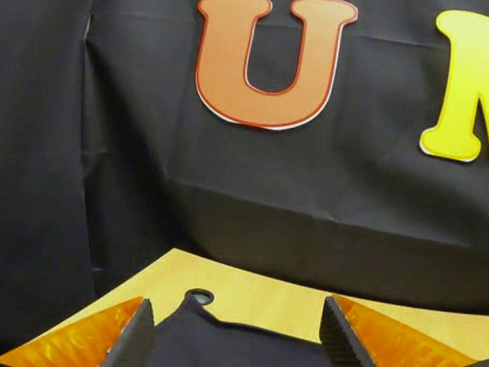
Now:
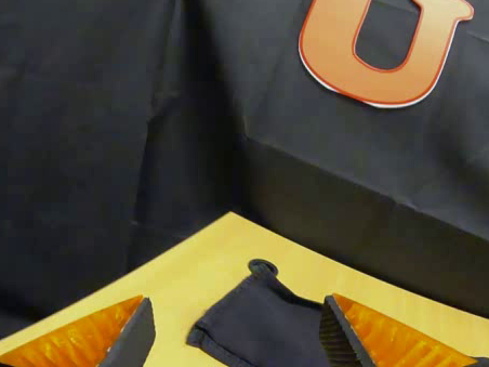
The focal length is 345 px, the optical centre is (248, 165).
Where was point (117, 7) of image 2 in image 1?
[31, 80]
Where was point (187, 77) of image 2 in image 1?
[108, 131]
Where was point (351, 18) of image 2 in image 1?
[238, 48]
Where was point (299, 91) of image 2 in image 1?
[204, 129]
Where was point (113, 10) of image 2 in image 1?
[28, 84]
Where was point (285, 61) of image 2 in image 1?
[187, 102]
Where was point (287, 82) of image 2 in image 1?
[192, 123]
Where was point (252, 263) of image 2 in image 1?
[189, 293]
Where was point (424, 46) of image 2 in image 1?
[312, 59]
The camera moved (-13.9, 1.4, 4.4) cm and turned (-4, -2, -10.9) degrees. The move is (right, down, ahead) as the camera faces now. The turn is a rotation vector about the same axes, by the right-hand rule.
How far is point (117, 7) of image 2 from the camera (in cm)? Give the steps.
In image 1: (31, 80)
Lens distortion: too large to triangulate
Estimated depth ≈ 56.2 cm
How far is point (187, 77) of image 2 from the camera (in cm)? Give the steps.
In image 1: (108, 131)
Lens distortion: too large to triangulate
Estimated depth ≈ 69.8 cm
